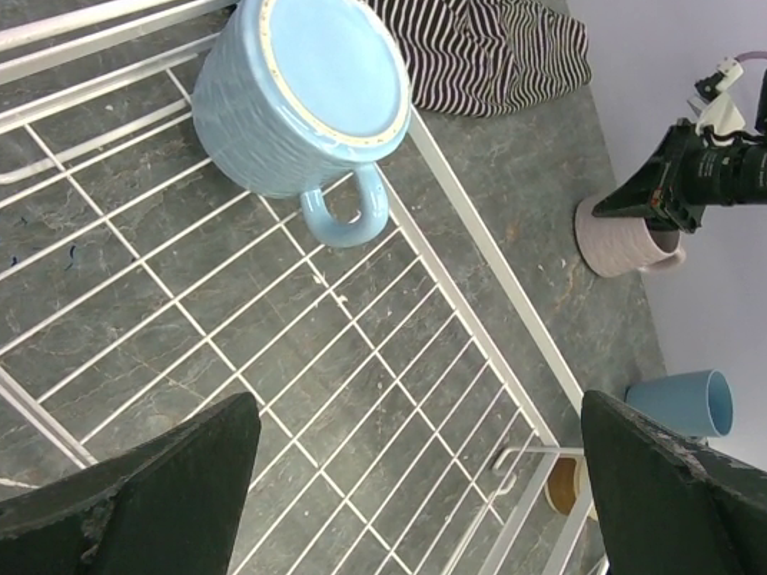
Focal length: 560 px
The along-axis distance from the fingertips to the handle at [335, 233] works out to 6.9 inches.
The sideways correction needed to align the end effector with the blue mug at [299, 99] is 2.2 inches left.
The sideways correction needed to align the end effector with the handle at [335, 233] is 2.0 inches left.
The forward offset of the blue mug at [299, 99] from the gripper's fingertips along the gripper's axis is 6.8 inches.
